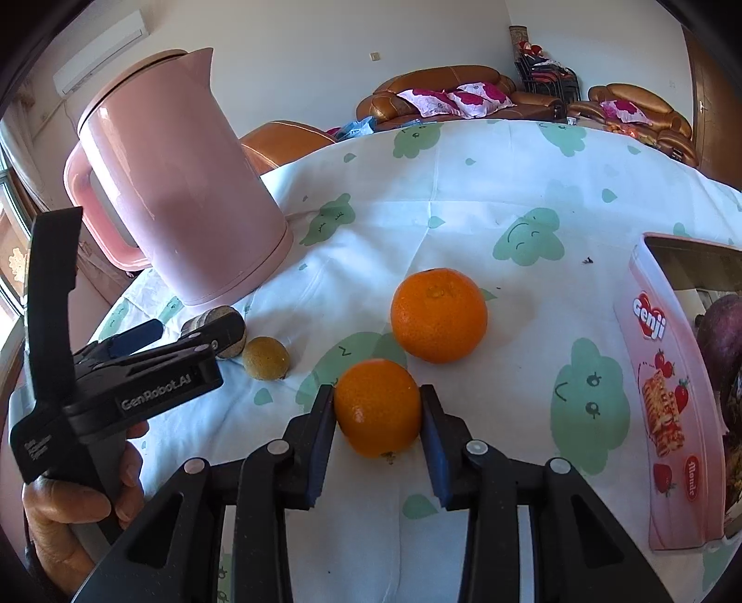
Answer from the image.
**Question:** Would the pink jug be cut away before the middle if you cropped the photo bit by bit from its left side?
**Answer:** yes

**Question:** If the photo were rotated 90 degrees clockwise, would the pink jug appear below or above the orange at (x=439, y=311)?
**Answer:** above

**Question:** If this photo were flipped left-to-right, would the yellowish fruit at (x=266, y=361) appear to the left or right of the orange at (x=439, y=311)?
**Answer:** right

